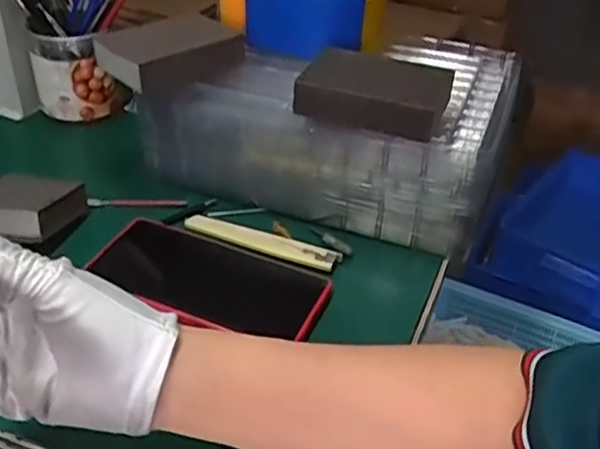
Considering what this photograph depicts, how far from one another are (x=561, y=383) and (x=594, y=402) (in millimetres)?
27

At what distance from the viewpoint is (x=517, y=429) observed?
0.335 metres

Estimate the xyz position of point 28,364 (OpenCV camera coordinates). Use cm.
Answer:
(-13.1, 6.7, 32.5)

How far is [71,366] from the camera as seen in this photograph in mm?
310

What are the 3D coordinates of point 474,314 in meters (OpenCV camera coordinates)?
(0.229, 0.118, 0.890)

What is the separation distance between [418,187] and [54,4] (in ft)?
1.205

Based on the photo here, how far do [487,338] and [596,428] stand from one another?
627 millimetres

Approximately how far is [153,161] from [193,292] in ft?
0.424

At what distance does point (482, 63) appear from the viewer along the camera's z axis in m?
0.570

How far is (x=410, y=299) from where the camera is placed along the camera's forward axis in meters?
0.499

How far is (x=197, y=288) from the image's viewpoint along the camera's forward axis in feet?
2.025

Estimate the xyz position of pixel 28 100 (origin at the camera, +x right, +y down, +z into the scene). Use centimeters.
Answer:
(-25.6, -11.7, 63.8)

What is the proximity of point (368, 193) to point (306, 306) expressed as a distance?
14.5cm

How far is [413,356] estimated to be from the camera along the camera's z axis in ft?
1.183

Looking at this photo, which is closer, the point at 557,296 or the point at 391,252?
the point at 391,252

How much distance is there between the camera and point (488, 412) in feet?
1.106

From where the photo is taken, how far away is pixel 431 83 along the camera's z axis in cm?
46.3

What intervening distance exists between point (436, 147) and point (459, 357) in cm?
17.0

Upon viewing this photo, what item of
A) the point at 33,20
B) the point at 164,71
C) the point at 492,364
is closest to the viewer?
the point at 492,364

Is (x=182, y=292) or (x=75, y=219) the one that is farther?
(x=182, y=292)

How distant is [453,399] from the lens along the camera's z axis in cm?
33.8

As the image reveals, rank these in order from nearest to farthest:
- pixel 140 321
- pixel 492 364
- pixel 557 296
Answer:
pixel 140 321
pixel 492 364
pixel 557 296

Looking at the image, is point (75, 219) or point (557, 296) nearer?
point (75, 219)
